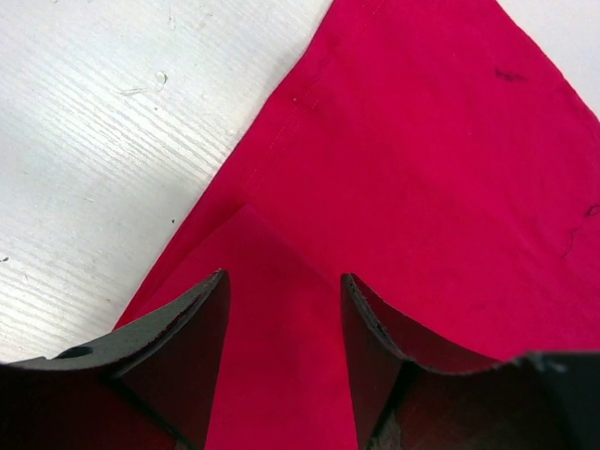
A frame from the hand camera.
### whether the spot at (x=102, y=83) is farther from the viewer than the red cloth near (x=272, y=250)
No

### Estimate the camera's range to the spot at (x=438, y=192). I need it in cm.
24.5 cm

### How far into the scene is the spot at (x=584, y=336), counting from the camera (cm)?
30.1 cm

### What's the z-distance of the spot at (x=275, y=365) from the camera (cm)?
22.0 cm

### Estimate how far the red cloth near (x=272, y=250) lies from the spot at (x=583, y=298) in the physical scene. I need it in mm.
250 mm

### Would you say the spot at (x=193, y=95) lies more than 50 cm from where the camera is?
No

